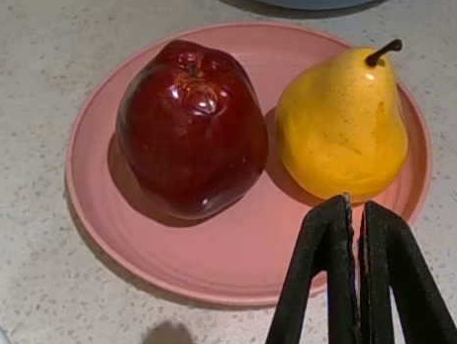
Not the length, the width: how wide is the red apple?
7.5 centimetres

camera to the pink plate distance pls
33.7 centimetres

